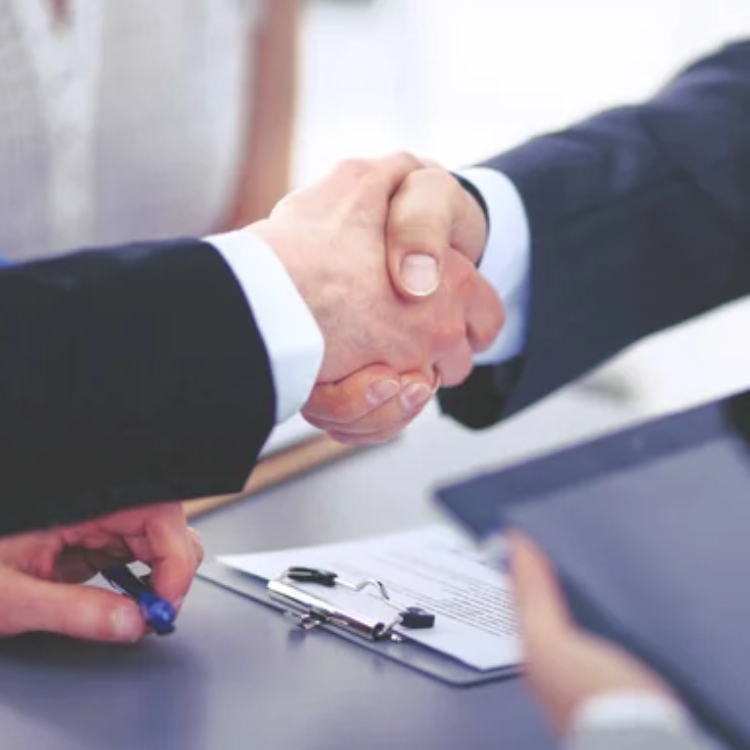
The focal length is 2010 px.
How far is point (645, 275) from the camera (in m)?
1.535
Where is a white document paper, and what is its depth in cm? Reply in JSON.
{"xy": [418, 584], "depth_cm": 128.7}
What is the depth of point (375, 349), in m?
1.434
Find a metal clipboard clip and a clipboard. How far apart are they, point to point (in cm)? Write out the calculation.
Metal clipboard clip: pixel (337, 615), depth ≈ 121.6 cm
Clipboard: pixel (351, 627), depth ≈ 121.1 cm
Difference across the image ≈ 1.1 cm
Depth difference = 121.6 - 121.1 = 0.5 cm
Distance = √(difference across the image² + depth difference²) = √(1.1² + 0.5²) = 1.2 cm
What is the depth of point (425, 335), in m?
1.460
